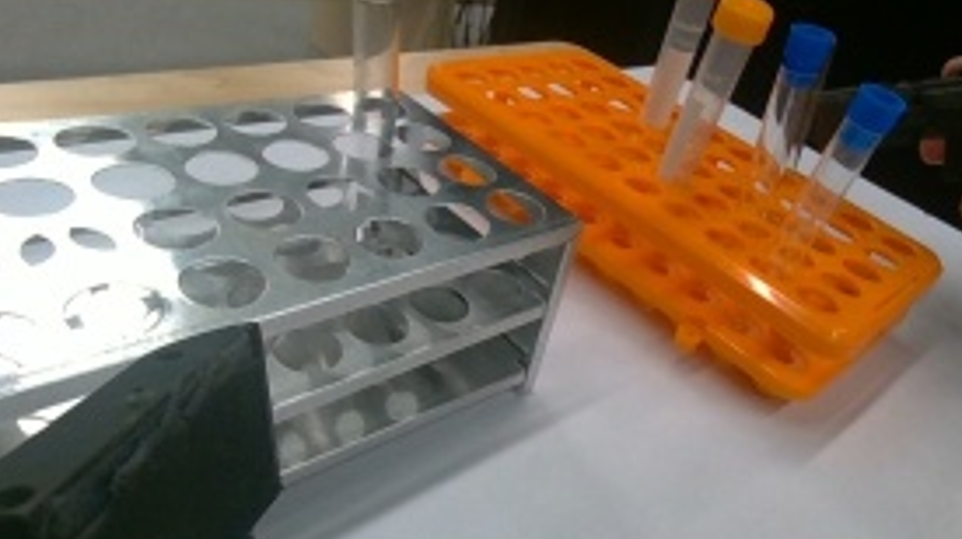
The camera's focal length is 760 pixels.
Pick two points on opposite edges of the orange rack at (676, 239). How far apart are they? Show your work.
Actual size ≈ 23.9 cm
Edges: (429, 79), (877, 339)
Apparent size = √((877 - 429)² + (339 - 79)²) = 518 px
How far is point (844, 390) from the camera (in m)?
0.336
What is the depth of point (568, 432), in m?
0.273
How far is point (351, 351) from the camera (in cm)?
21.0
